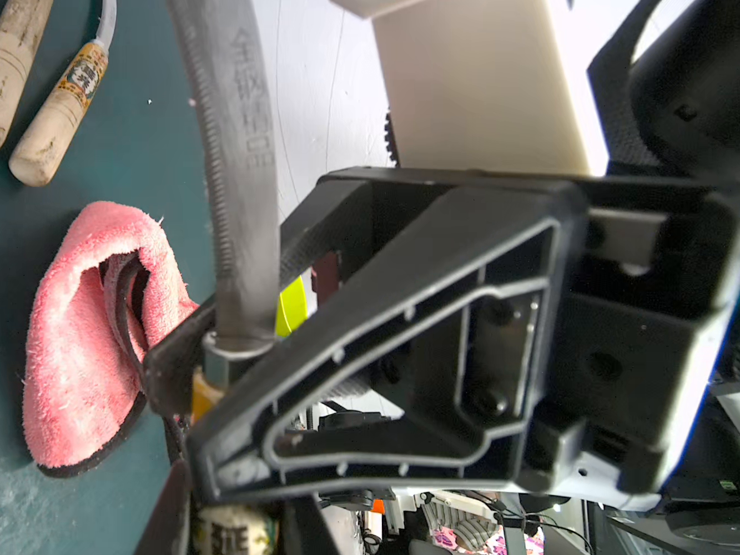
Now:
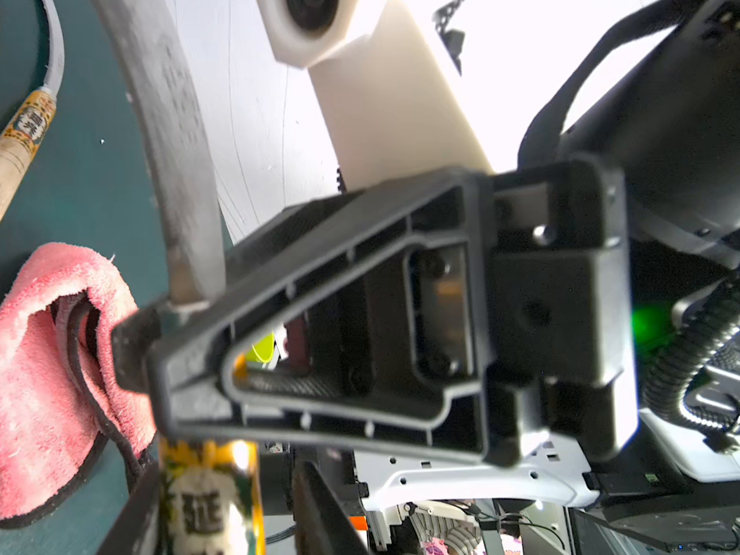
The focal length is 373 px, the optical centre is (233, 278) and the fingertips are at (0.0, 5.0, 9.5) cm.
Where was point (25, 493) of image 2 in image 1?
[73, 445]
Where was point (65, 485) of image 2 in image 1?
[108, 442]
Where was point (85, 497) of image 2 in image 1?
[124, 454]
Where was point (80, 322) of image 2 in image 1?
[128, 282]
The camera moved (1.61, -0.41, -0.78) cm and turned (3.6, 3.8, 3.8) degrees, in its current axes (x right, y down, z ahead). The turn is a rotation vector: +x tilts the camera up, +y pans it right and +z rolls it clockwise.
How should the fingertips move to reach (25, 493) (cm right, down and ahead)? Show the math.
Same point in image 1: (73, 445)
Lens distortion: small
With the camera's turn undone = (73, 445) rotated by (-3.6, -3.8, -3.8) degrees = (50, 492)
Disparity in x = 50 − 25 = 25 px
Pixels from centre = 50 − 233 = -183 px
Depth = (focal length × move right − pixels from centre × move ahead) ÷ disparity = (373 × 1.61 − (-183) × (-0.78)) ÷ 25 = (600.53 − 142.74) ÷ 25 = 457.79 ÷ 25 = 18.3 cm
Right of the camera ≈ -10.2 cm
Down from the camera ≈ 9.9 cm
Offset = (right, down, depth) − fingertips = (-10.2, 9.9, 18.3) − (0.0, 5.0, 9.5) = (-10.2, 4.9, 8.8) cm
Between the fingers? no
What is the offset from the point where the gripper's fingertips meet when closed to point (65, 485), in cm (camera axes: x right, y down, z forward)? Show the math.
Same point in image 1: (108, 442)
Lens distortion: small
With the camera's turn undone = (108, 442) rotated by (-3.6, -3.8, -3.8) degrees = (88, 485)
Disparity in x = 88 − 65 = 23 px
Pixels from centre = 88 − 233 = -145 px
Depth = (focal length × move right − pixels from centre × move ahead) ÷ disparity = (373 × 1.61 − (-145) × (-0.78)) ÷ 23 = (600.53 − 113.1) ÷ 23 = 487.43 ÷ 23 = 21.2 cm
Right of the camera ≈ -9.6 cm
Down from the camera ≈ 11.1 cm
Offset = (right, down, depth) − fingertips = (-9.6, 11.1, 21.2) − (0.0, 5.0, 9.5) = (-9.6, 6.1, 11.7) cm
Between the fingers? no
